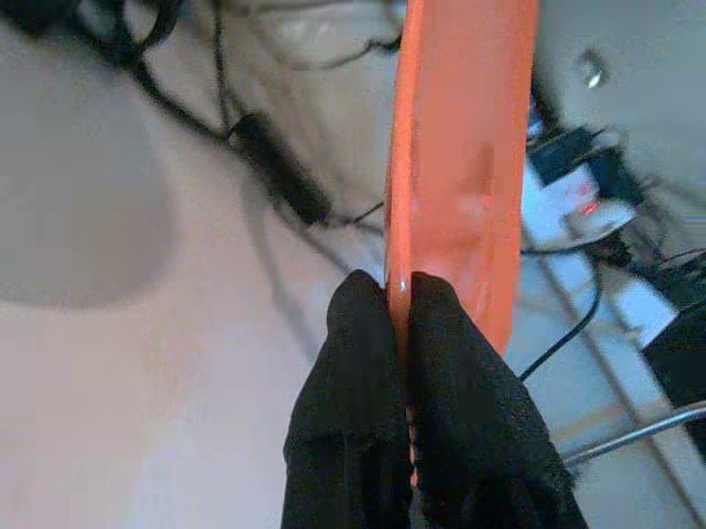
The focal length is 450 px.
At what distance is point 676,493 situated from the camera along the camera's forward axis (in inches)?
22.88

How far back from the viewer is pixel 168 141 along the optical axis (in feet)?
1.05

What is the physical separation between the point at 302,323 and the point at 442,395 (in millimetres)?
305

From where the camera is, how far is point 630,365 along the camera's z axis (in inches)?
20.34

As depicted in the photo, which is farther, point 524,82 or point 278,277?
point 278,277

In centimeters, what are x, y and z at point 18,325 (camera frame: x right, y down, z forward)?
(-11.9, 2.0, 15.4)

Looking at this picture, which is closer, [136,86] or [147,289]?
[147,289]

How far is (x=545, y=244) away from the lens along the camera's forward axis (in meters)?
0.49

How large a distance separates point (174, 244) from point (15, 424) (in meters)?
0.14

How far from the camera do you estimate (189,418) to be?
20.1cm

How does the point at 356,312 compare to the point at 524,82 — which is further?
the point at 524,82

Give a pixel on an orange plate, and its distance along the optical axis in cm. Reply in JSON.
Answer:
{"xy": [462, 165], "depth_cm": 19.7}

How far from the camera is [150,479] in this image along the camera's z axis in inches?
6.60

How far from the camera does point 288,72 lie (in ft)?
1.56

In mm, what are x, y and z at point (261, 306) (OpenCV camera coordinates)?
(-69, 28, 319)

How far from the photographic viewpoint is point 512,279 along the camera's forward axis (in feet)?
0.83

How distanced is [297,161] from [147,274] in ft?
0.87

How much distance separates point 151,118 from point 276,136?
14.0 cm
